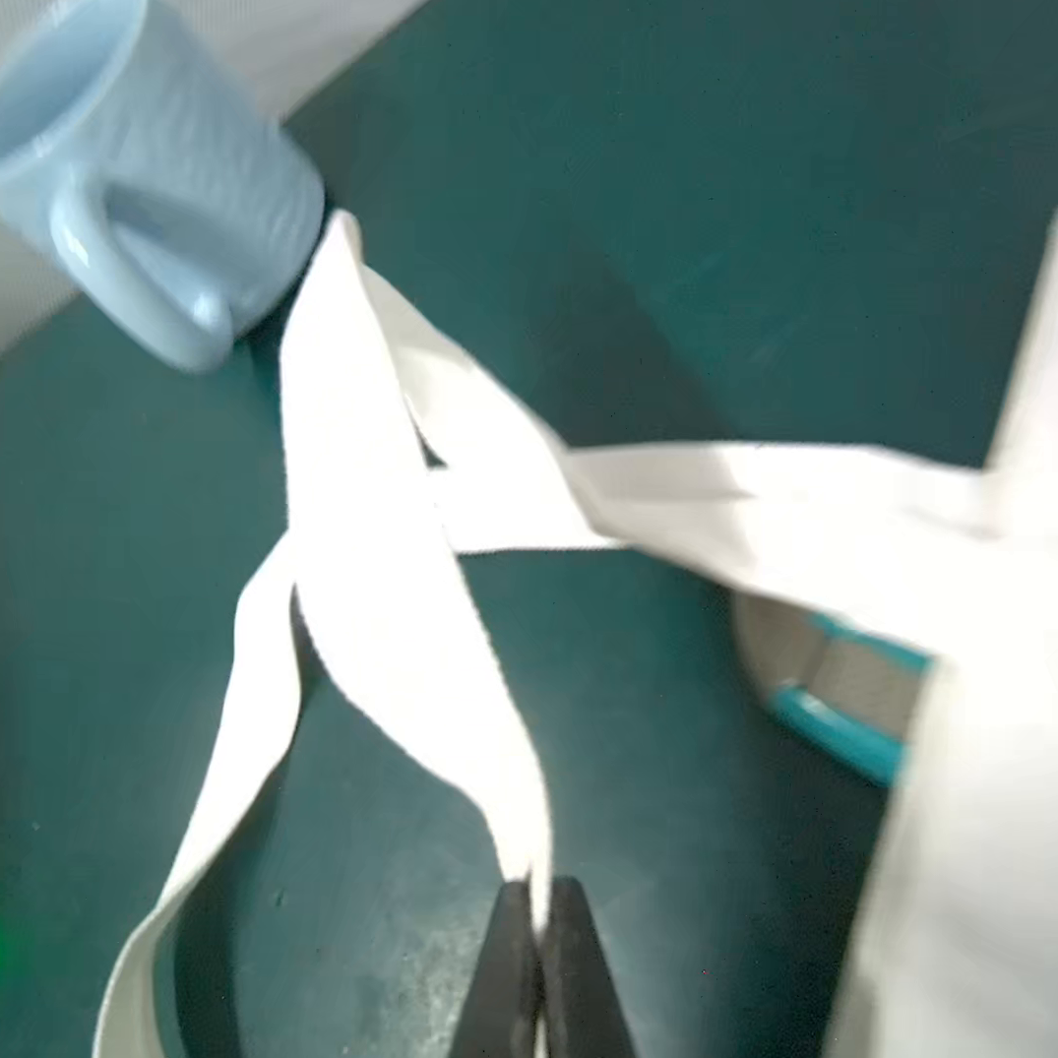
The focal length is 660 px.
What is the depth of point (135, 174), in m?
0.215
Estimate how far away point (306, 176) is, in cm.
26.9
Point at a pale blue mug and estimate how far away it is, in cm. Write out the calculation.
Location: (118, 151)
Edge pixels: (61, 266), (230, 78)
Size in the image = sqrt((230 - 61)^2 + (266 - 78)^2) = 253 px
Physical size: about 8.6 cm
Depth = focal length * physical size / size in the image = 660 * 8.6 / 253 = 22.4 cm
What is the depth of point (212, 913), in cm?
18.3
